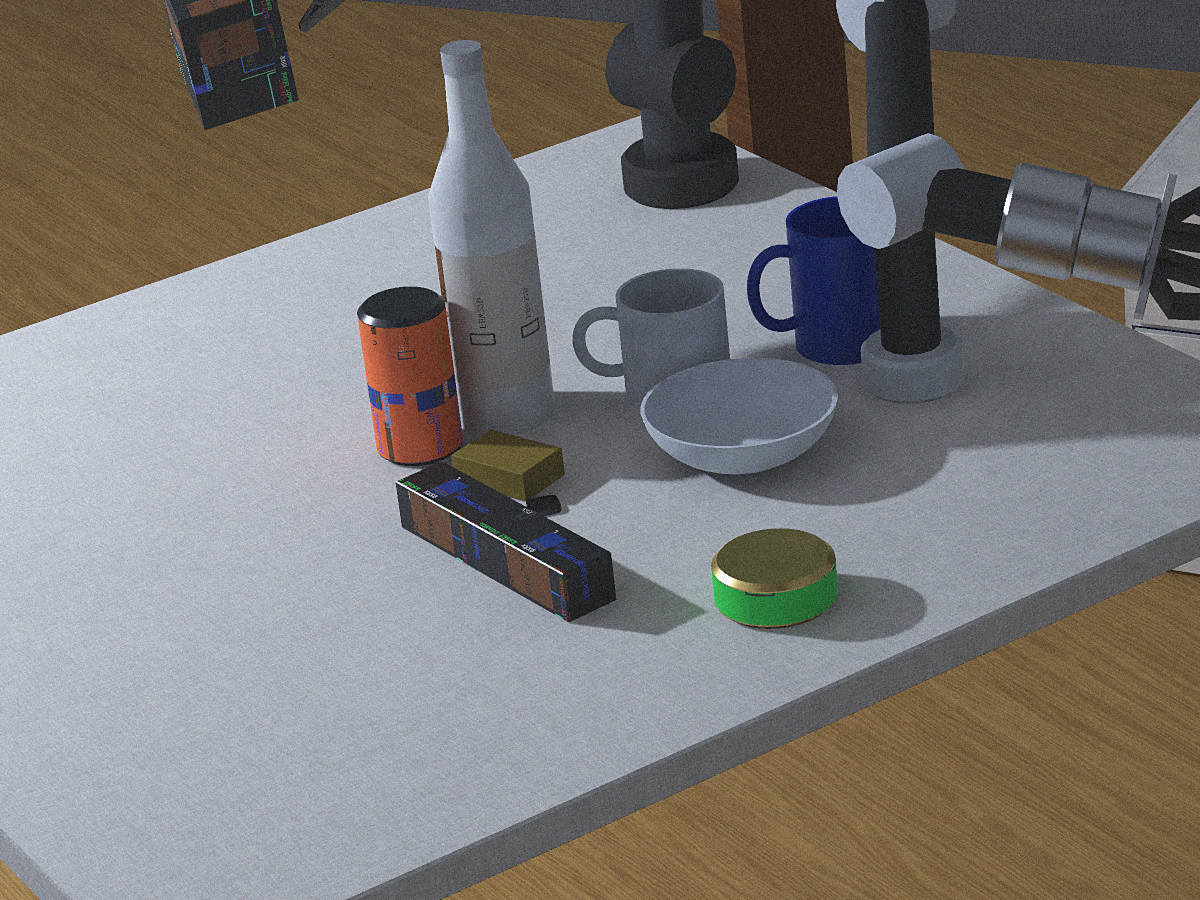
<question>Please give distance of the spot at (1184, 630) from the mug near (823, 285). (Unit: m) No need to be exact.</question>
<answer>About 1.5 metres apart.</answer>
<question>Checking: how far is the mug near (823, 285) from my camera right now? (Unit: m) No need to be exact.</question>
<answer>Depth: 2.7 metres.</answer>
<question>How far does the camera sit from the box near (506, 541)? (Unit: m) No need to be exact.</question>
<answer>Somewhere near 2.4 metres.</answer>
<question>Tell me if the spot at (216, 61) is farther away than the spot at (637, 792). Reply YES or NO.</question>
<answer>YES</answer>
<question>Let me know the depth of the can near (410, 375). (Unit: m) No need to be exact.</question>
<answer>It's 2.6 metres away.</answer>
